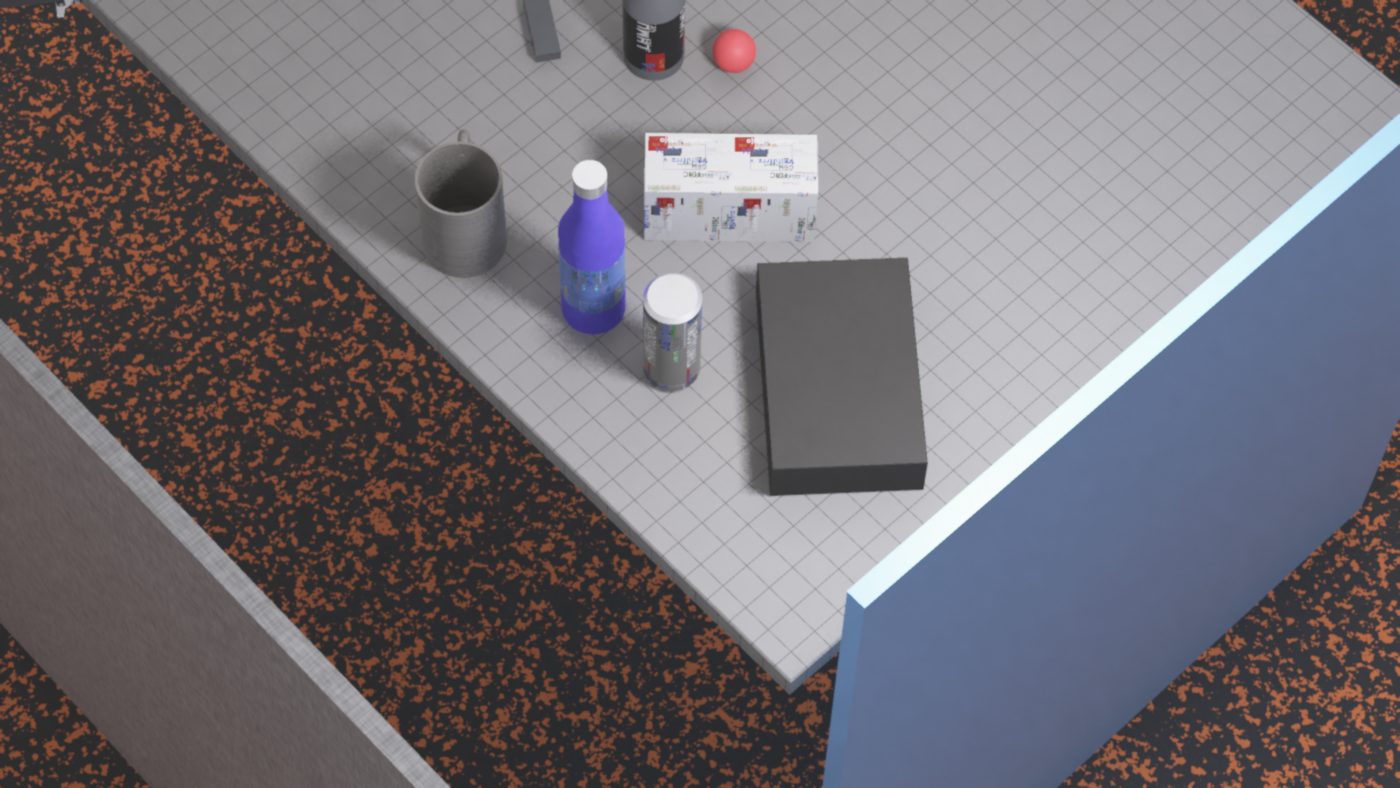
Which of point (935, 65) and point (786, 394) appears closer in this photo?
point (786, 394)

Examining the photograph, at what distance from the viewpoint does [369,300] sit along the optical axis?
3.954m

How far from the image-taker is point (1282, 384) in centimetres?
313.4

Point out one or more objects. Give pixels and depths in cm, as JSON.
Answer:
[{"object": "ball", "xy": [734, 51], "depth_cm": 318.5}, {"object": "block", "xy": [542, 30], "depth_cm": 322.4}]

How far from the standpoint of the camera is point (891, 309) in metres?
3.034

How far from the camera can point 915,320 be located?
10.139 ft

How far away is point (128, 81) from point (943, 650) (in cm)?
163.6

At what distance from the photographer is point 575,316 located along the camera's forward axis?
10.034 feet

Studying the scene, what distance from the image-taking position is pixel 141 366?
3907mm

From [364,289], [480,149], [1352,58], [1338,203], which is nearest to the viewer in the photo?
[1338,203]

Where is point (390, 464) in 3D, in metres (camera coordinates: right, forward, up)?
(-0.361, 3.850, -0.082)

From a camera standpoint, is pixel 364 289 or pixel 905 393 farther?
pixel 364 289

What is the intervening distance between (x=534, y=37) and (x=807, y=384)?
1.582 feet

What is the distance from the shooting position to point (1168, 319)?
2.752 meters

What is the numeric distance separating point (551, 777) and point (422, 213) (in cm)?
86.7

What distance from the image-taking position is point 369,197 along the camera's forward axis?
314.6cm

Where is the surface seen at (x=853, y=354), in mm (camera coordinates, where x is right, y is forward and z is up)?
(140, 3010, 36)

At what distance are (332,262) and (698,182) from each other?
1024 mm
